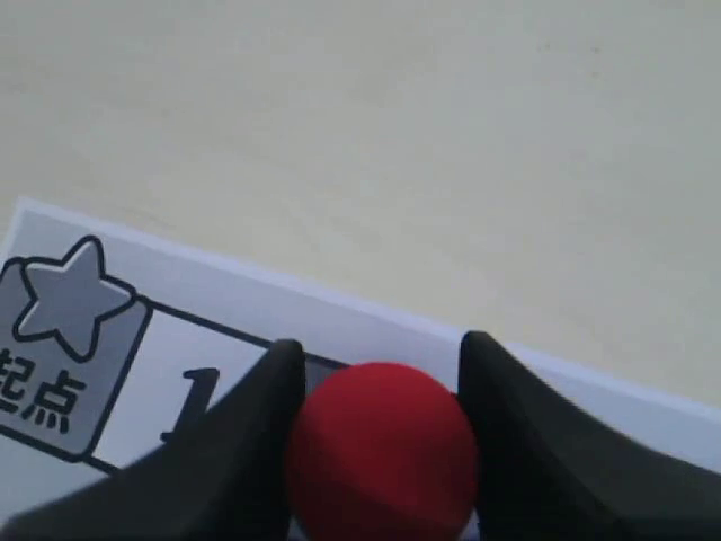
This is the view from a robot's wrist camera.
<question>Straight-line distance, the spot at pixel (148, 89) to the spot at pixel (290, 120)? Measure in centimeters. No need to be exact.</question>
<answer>5 centimeters</answer>
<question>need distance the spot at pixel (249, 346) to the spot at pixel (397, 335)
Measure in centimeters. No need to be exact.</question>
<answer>4 centimeters</answer>
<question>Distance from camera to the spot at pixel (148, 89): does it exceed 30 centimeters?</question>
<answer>no</answer>
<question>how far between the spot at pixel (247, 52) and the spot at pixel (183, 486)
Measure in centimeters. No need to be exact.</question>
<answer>16 centimeters</answer>
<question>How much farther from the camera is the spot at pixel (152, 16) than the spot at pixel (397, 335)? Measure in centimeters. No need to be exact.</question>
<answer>5 centimeters</answer>
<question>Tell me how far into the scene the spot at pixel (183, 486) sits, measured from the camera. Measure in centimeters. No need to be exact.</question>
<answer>6 centimeters</answer>
